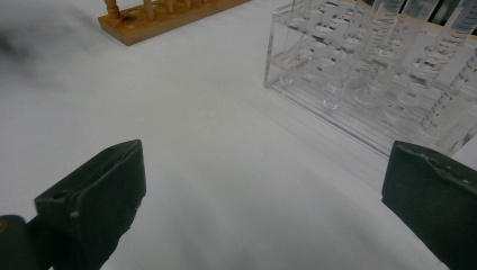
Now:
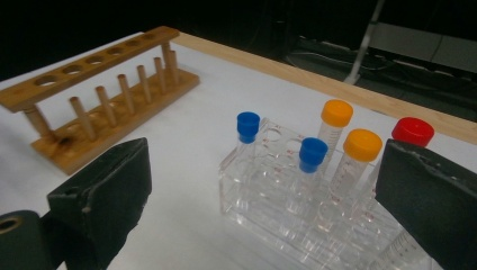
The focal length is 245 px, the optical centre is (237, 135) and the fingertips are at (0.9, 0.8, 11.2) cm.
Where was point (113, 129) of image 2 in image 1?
[169, 16]
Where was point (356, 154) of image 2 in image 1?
out of view
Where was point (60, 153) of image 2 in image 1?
[122, 25]
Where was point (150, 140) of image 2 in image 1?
[202, 32]
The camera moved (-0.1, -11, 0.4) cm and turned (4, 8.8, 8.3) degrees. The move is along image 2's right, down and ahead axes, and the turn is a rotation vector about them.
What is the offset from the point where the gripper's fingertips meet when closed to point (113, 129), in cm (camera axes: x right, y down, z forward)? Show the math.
Same point in image 1: (169, 16)
Lens distortion: small
Corrected for the turn = (169, 16) rotated by (-4, -8.8, -8.3) degrees = (113, 44)
Parallax in y = 44 - 129 = -85 px
Pixels from centre = 44 - 135 = -91 px
Depth = (focal length · move down - pixels from centre · move ahead) / parallax = (245 · (-11) - (-91) · 0.4) / (-85) = (-2695 - (-36.4)) / (-85) = -2658.6 / (-85) = 31.3 cm
Right of the camera ≈ -16.0 cm
Down from the camera ≈ -0.7 cm
From the fingertips = (right, down, depth) - fingertips = (-16.0, -0.7, 31.3) - (0.9, 0.8, 11.2) = (-16.9, -1.5, 20.1) cm
Between the fingers? no
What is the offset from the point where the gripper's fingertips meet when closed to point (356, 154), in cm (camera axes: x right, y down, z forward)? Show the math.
Same point in image 1: out of view, so can't triangulate
Estimated depth ≈ 15.2 cm
Right of the camera = (x - centre x) · depth / focal length = (356 - 237) · 15.2 / 245 = 7.4 cm
Down from the camera = (y - centre y) · depth / focal length = (154 - 135) · 15.2 / 245 = 1.2 cm
From the fingertips = (right, down, depth) - fingertips = (7.4, 1.2, 15.2) - (0.9, 0.8, 11.2) = (6.5, 0.4, 4.0) cm
Between the fingers? no
